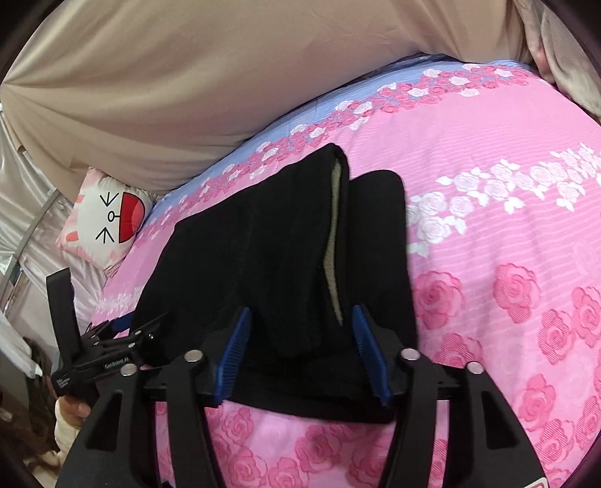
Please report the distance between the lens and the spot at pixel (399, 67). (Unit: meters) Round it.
0.32
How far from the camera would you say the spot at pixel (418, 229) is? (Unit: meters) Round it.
0.15
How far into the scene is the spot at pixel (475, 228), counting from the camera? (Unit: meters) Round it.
0.13
